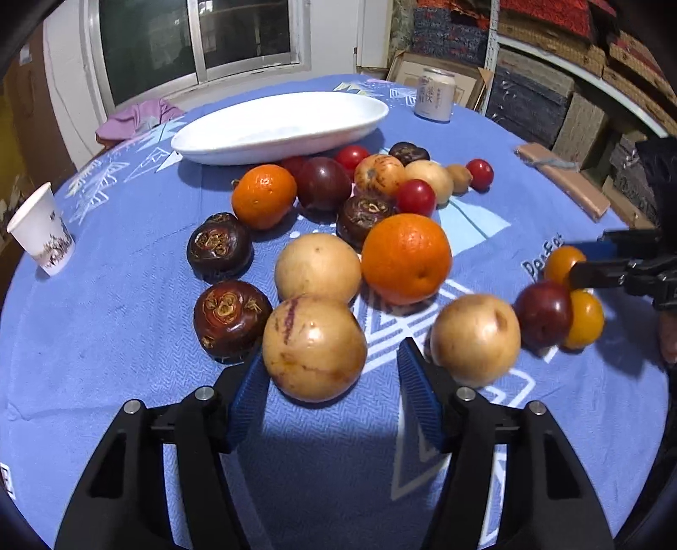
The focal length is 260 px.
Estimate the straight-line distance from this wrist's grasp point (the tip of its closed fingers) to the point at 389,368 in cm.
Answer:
3.0

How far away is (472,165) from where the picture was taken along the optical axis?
205 millimetres

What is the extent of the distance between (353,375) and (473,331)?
0.053 meters

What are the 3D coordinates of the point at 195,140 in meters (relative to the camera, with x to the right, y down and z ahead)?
(-0.173, -0.173, 0.258)

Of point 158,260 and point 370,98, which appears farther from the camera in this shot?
point 370,98

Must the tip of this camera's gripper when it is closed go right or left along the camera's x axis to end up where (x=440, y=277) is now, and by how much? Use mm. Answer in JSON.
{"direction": "right", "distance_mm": 52}

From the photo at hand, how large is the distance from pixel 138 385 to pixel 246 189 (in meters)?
0.136

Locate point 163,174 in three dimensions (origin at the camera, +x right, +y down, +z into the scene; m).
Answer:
(-0.208, -0.127, 0.249)

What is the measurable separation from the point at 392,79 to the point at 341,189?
5.235ft

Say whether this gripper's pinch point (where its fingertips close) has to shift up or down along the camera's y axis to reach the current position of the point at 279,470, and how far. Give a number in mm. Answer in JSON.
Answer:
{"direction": "down", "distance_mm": 47}

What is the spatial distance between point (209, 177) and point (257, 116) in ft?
0.553

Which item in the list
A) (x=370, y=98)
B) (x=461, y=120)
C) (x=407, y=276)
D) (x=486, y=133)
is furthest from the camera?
(x=461, y=120)

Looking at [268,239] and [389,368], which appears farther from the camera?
[268,239]

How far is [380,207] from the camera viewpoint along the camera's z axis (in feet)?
0.524

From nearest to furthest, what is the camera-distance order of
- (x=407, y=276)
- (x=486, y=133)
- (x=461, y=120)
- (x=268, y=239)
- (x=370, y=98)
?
(x=407, y=276) < (x=268, y=239) < (x=370, y=98) < (x=486, y=133) < (x=461, y=120)

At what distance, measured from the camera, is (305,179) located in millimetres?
168

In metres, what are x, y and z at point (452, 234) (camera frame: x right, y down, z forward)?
(0.088, -0.033, 0.178)

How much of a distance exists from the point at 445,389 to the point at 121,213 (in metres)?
0.319

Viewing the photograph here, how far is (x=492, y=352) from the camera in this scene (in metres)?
0.090

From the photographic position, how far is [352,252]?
0.134 m

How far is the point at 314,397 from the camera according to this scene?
9.3 cm

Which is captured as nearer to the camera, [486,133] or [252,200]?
[252,200]

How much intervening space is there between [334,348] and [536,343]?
4.54 inches

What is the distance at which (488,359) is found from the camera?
0.091 meters

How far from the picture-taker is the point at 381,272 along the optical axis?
0.121 m

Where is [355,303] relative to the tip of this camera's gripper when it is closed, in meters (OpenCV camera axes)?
(0.012, -0.021, 0.012)

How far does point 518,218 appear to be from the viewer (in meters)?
0.193
